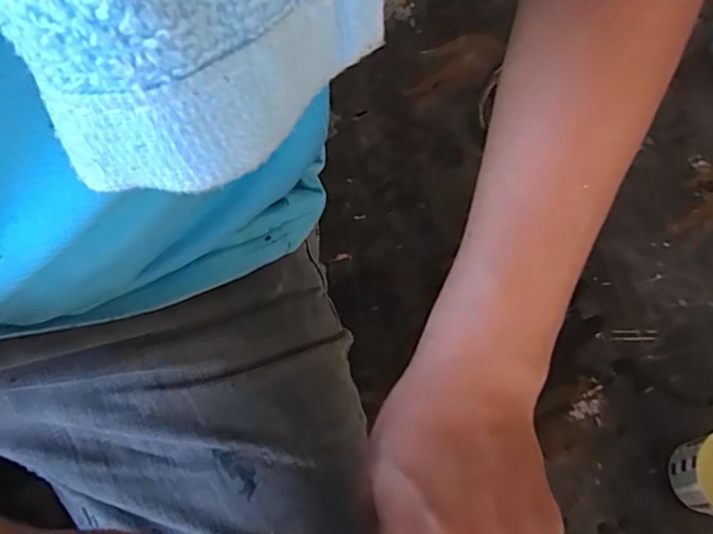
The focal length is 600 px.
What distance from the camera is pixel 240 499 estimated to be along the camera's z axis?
0.989 feet

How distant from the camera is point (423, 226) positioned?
1.674ft

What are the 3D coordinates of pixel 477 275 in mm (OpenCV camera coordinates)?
(53, 4, 258)

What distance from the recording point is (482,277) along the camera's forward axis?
0.840 ft

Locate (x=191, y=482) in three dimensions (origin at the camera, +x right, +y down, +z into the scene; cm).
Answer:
(-8.2, 10.8, 30.6)

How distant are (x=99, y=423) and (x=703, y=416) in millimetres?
418

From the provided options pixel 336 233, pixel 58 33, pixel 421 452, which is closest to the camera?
pixel 58 33

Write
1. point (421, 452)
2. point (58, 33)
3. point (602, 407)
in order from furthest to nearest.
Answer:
point (602, 407), point (421, 452), point (58, 33)

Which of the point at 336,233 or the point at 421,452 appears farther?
the point at 336,233

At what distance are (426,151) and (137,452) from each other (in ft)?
1.12

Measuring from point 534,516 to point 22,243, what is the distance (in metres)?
0.22

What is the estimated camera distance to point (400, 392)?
0.866ft

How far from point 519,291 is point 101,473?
0.22 m

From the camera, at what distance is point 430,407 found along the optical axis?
9.93 inches

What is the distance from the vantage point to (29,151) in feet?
0.66

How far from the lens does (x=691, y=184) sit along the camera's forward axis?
520mm

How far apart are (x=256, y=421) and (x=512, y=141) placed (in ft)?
0.61

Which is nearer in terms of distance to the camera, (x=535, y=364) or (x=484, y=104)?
(x=535, y=364)

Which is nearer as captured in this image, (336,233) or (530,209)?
(530,209)

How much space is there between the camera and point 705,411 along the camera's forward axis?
0.45 m

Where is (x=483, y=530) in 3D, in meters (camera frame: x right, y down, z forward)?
(0.048, 0.100, 0.225)

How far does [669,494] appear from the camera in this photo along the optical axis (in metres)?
0.43

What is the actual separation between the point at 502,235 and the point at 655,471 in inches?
11.51
